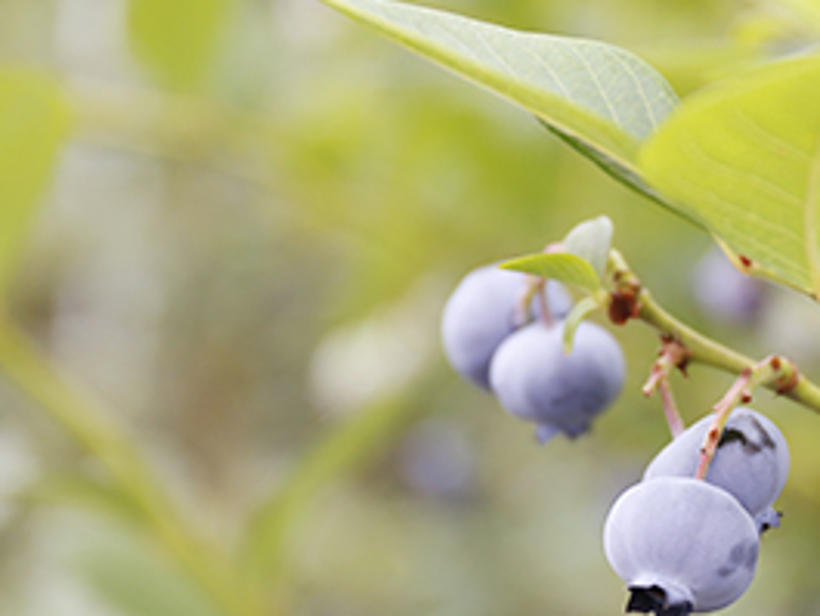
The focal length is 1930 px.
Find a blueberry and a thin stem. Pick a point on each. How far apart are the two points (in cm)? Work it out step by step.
Blueberry: pixel (682, 549), depth ≈ 18.2 cm
Thin stem: pixel (787, 382), depth ≈ 18.1 cm
Difference across the image ≈ 1.9 cm
Depth difference = 18.2 − 18.1 = 0.1 cm
Total distance = √(difference across the image² + depth difference²) = √(1.9² + 0.1²) = 1.9 cm
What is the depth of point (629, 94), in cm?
17.3
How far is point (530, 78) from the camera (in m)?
0.167
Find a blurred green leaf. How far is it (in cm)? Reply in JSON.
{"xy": [536, 78], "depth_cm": 16.7}
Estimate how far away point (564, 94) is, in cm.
16.8
